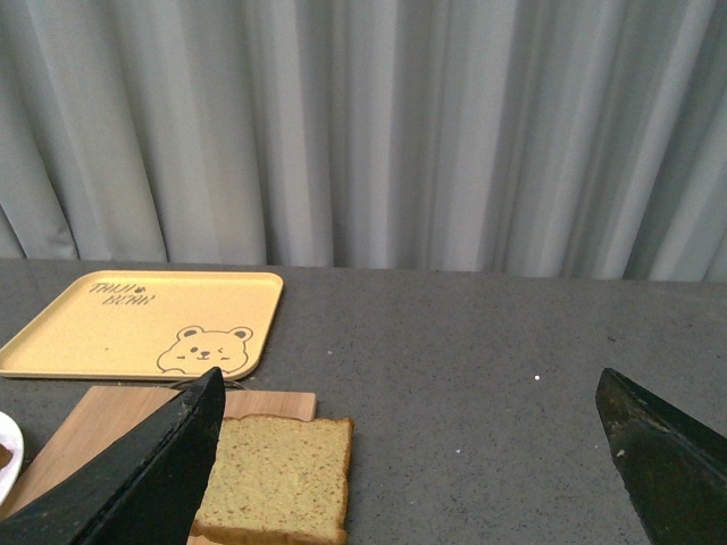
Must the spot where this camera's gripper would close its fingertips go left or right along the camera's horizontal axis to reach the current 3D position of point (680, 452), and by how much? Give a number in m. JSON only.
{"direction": "right", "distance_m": 0.045}

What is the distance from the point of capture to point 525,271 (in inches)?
29.26

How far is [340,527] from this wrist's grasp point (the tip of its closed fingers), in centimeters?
28.1

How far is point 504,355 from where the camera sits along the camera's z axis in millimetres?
542

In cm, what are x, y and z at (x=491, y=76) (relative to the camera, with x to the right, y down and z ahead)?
(16.5, -26.2, 58.5)

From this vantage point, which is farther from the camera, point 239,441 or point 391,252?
point 391,252

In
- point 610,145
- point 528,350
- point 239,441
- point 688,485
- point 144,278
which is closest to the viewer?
point 688,485

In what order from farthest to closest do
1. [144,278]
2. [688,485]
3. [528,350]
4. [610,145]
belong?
[144,278]
[610,145]
[528,350]
[688,485]

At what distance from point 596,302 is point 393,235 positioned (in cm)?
31.3

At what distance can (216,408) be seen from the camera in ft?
0.308

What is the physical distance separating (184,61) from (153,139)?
0.449ft

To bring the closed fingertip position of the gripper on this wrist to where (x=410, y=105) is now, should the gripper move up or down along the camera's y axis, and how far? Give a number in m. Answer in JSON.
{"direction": "up", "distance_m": 0.264}

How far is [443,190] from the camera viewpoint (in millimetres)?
694

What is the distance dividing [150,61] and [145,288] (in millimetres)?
316

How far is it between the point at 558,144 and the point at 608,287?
230 mm

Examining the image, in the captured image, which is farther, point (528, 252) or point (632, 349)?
point (528, 252)

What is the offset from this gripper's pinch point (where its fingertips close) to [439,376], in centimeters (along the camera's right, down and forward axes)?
(7.7, 8.9, 41.0)

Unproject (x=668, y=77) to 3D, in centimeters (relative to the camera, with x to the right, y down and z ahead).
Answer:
(38.4, -25.3, 56.5)

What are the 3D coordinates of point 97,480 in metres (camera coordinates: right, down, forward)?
(-0.039, 0.030, 0.066)

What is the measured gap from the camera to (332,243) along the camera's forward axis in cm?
73.7

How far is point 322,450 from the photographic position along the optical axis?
388 mm

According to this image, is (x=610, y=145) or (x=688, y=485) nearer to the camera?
(x=688, y=485)

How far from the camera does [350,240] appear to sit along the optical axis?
748mm

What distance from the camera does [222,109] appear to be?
61.0 cm

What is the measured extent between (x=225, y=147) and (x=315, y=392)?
14.54 inches

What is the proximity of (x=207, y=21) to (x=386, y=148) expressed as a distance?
0.909 ft

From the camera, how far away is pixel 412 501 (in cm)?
37.8
